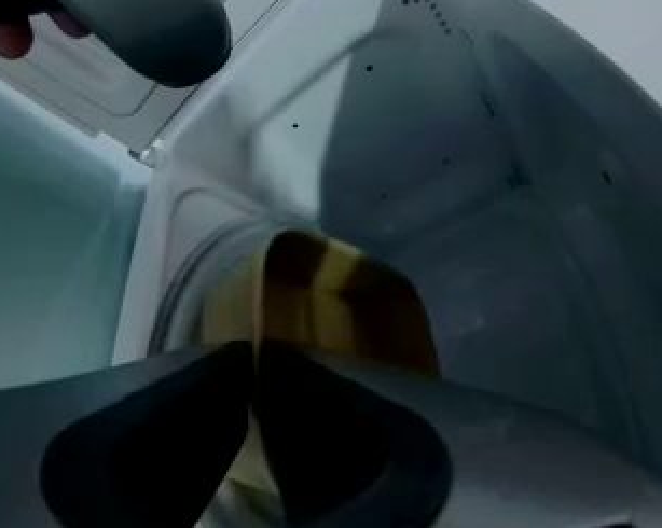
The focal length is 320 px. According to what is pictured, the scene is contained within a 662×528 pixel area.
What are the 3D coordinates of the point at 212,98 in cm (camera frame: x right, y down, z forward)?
(-6.6, -9.4, 16.0)

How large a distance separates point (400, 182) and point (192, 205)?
0.189 metres

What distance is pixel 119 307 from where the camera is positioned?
6.64 inches

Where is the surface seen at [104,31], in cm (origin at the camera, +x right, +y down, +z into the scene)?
(-4.5, -4.6, 4.4)

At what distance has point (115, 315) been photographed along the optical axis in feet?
0.541

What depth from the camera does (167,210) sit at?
169 millimetres

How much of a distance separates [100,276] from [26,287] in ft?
0.141

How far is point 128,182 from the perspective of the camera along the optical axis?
0.192 m

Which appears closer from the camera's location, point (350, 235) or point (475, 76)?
point (475, 76)

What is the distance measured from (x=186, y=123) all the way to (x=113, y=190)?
71 mm

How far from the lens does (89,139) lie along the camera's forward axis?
0.561ft

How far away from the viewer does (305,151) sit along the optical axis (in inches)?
9.48

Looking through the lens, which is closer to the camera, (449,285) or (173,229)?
(173,229)

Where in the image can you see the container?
(350, 292)

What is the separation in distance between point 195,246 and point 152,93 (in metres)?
0.097

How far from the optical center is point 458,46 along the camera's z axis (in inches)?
6.14

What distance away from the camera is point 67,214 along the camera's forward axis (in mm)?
156

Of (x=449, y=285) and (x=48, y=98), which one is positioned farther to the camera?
(x=449, y=285)
